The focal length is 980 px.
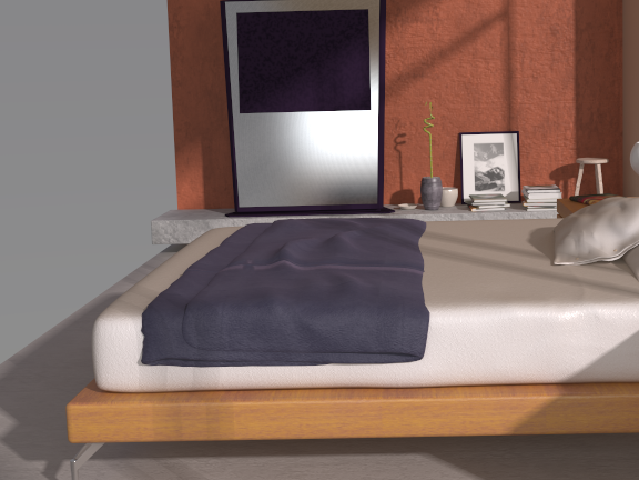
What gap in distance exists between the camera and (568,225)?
3.87m

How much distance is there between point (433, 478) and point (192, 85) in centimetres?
509

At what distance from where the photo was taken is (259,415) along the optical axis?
3.07 m

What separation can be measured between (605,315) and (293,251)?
50.1 inches

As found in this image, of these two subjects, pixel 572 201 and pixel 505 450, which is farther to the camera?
pixel 572 201

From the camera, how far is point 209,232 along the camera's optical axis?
15.5ft

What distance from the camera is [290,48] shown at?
7.15m

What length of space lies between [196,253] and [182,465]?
1.02m

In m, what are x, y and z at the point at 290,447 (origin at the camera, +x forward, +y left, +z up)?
(3.51, 0.10, -0.72)

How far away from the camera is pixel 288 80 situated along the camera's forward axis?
7173 millimetres

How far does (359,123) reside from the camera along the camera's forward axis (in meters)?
7.16

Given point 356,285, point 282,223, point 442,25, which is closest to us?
point 356,285

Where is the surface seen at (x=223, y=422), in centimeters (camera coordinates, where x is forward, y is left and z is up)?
(309, 29, -56)

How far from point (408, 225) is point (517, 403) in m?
1.65

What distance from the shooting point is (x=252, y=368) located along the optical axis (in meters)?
3.11

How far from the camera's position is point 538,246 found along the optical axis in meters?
3.99

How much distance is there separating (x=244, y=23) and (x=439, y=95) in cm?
158

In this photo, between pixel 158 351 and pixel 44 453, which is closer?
pixel 158 351

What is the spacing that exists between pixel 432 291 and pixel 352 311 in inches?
13.6

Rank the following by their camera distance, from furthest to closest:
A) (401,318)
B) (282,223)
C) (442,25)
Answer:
(442,25) > (282,223) > (401,318)

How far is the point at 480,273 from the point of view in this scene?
3.49 metres

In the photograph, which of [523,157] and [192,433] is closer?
[192,433]

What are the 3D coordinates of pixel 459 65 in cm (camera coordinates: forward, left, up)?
(745, -108, 134)
